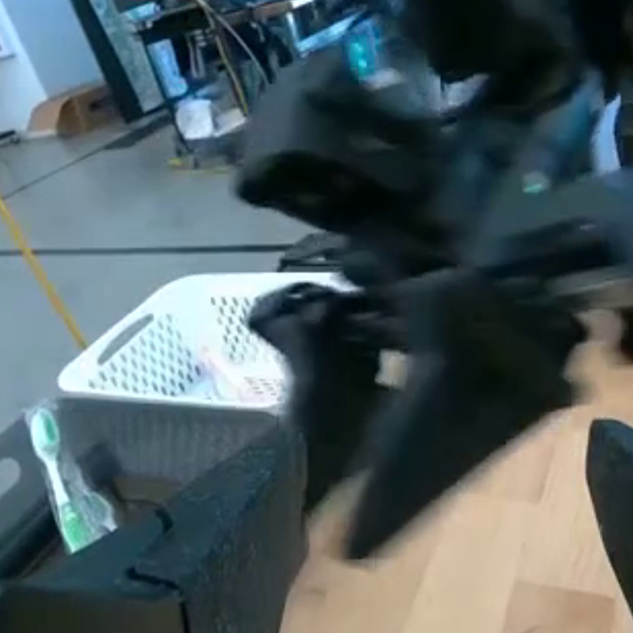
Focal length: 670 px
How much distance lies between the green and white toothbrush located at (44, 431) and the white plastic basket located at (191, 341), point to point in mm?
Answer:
152 millimetres.
